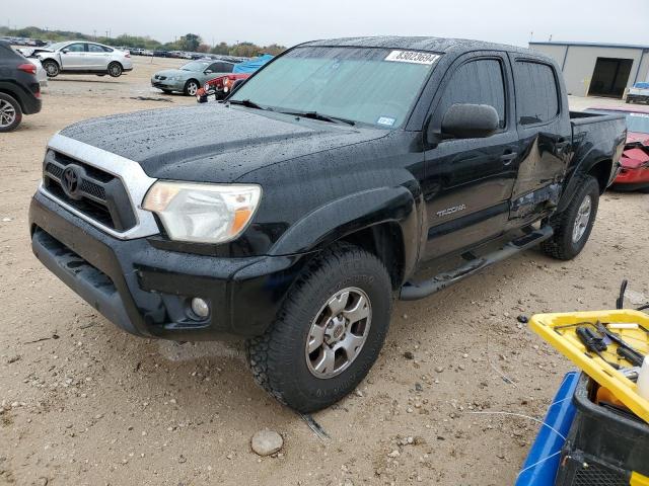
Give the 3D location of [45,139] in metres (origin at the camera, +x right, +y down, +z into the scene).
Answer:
(-4.83, -1.80, 9.11)

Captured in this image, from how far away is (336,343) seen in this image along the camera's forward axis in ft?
8.54

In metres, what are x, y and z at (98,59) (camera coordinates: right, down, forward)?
(-9.50, -7.75, 22.20)

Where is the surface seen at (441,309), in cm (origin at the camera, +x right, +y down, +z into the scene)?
(87, 49, 392)

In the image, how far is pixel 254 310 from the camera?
7.05 feet

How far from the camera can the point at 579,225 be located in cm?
506

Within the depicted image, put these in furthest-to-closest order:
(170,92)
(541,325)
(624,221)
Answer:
(170,92) > (624,221) > (541,325)

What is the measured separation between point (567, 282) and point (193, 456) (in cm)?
357

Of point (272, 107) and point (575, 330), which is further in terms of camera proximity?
point (272, 107)

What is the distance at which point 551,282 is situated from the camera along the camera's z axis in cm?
458

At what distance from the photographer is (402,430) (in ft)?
8.56

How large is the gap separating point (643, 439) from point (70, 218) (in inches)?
97.0

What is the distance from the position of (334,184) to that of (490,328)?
1.93 m

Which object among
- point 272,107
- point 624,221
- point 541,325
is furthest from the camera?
point 624,221

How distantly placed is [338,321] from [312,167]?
758 mm

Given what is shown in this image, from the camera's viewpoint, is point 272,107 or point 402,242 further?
point 272,107

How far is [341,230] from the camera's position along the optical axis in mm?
2359

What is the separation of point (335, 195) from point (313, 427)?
115 centimetres

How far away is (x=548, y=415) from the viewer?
228 centimetres

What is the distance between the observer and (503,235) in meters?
3.91

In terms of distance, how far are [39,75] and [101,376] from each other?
30.0 feet

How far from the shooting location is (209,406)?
2.69 metres

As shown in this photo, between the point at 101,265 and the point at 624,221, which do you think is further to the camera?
the point at 624,221
